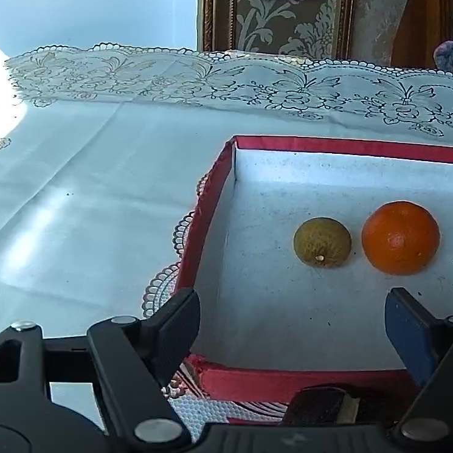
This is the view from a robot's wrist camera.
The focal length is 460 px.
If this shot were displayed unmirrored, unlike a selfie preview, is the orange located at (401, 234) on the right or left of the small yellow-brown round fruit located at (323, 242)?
right
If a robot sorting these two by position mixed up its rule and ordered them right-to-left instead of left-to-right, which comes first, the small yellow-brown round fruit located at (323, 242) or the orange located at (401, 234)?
the orange
